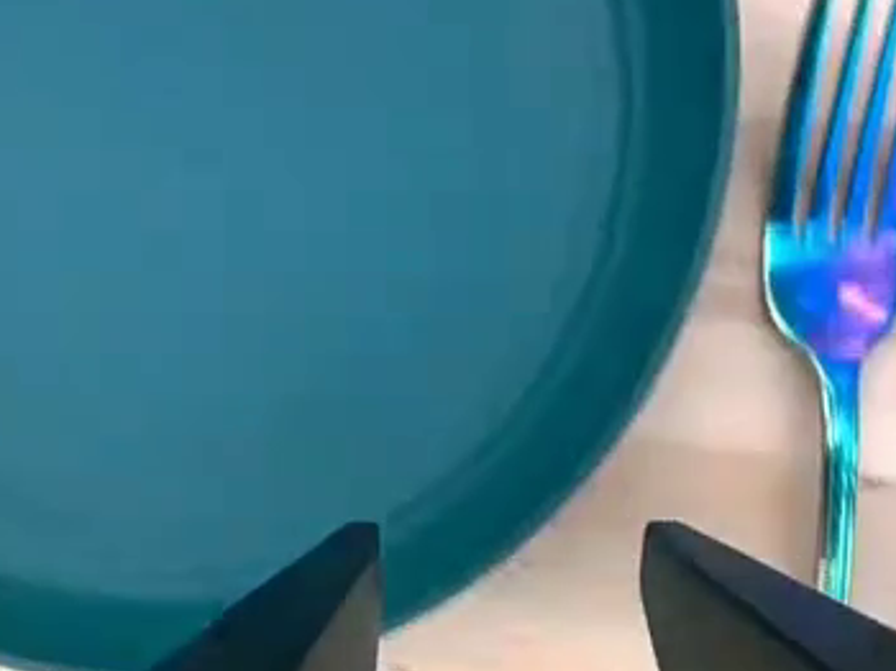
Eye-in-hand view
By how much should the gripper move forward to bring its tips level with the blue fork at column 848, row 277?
Approx. 54 mm
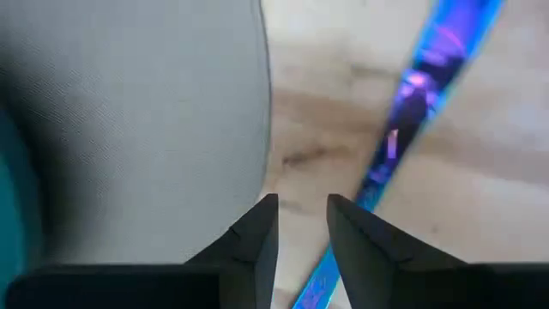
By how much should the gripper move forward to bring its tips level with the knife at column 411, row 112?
Approx. 22 mm
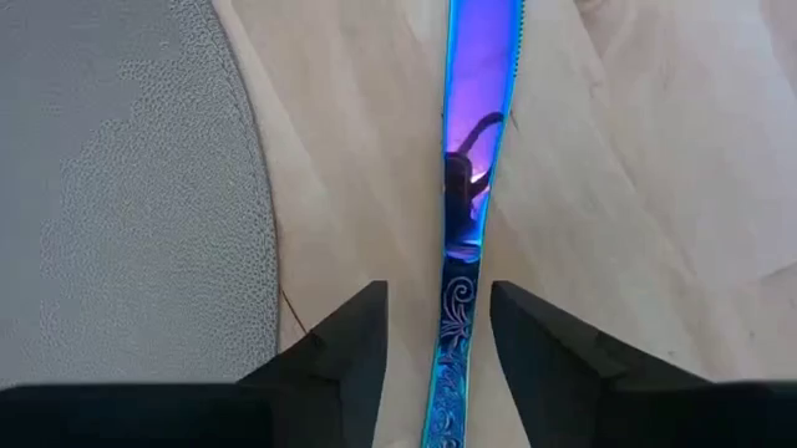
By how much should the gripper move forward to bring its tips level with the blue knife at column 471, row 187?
Approx. 16 mm
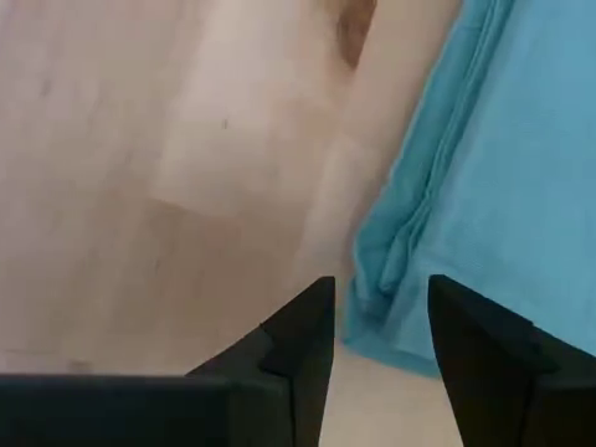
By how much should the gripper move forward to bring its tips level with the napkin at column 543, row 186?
Approx. 44 mm
